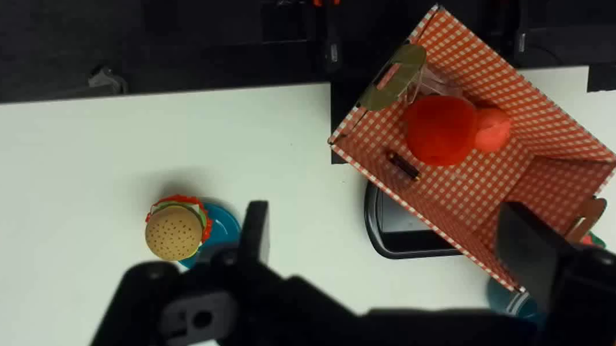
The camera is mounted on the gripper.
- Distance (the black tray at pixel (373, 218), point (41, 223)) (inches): 17.2
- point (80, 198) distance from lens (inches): 21.5
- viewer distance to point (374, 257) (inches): 24.0
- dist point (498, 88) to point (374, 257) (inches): 11.1
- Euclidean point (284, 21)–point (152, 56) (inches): 34.4
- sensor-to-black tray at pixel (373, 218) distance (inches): 22.2
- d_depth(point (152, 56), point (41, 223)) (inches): 26.1
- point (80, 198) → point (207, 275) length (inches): 20.1
